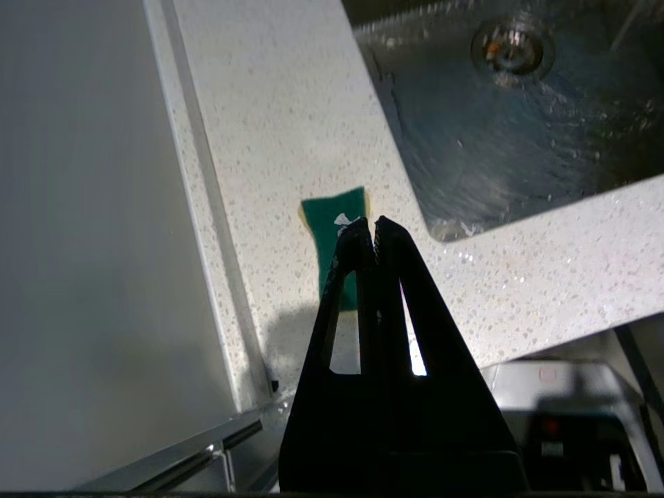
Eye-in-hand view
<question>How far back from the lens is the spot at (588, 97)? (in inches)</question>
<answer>about 24.2 inches</answer>
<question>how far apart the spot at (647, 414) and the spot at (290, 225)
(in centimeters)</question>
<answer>about 88.3 centimeters</answer>
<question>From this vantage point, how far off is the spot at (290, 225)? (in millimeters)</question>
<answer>about 363 millimeters</answer>
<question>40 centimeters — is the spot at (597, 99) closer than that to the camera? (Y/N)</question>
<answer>N</answer>
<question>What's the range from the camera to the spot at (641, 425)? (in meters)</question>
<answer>about 0.846 meters</answer>
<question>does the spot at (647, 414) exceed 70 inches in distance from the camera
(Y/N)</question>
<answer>N</answer>
